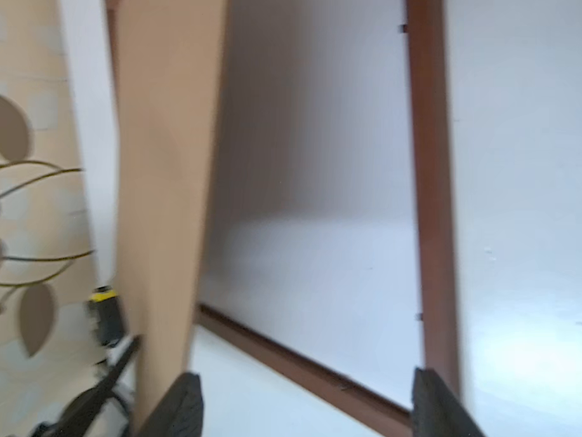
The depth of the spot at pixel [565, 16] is 6.5 inches.
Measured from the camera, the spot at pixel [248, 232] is 14.6 inches away.
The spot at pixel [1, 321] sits 28.7 inches from the camera.
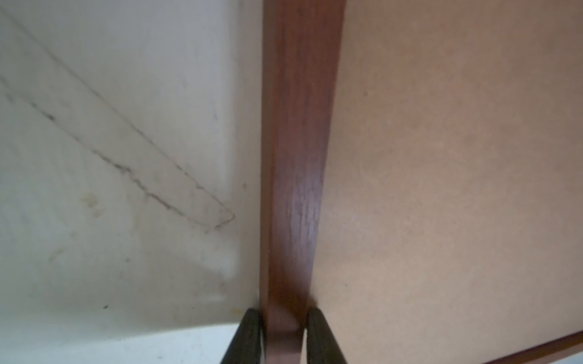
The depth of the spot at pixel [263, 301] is 3.3 inches.
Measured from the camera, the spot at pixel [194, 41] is 2.2 inches away.
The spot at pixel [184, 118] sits 2.4 inches from the camera.
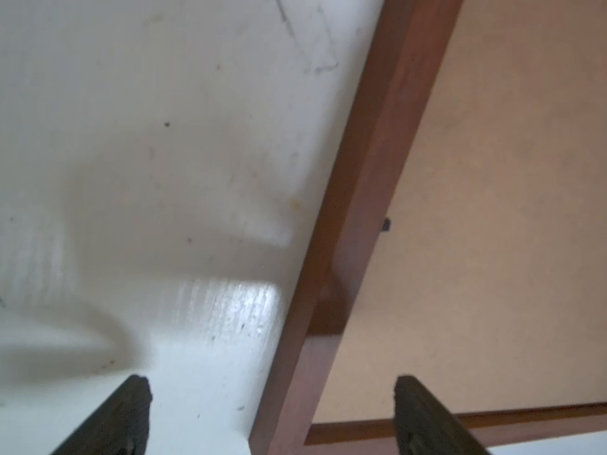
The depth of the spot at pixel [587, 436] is 10.7 inches.
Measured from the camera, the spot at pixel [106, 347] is 3.7 inches away.
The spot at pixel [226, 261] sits 3.9 inches from the camera.
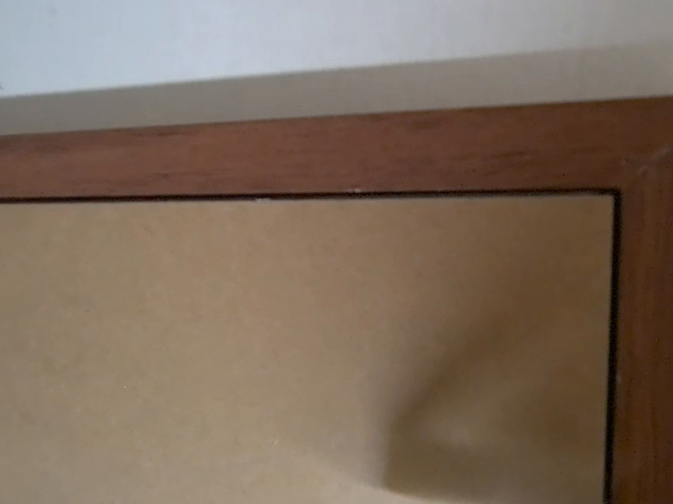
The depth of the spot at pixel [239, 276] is 5.0 inches.
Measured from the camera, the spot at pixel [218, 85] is 5.1 inches away.
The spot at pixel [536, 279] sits 3.5 inches from the camera.
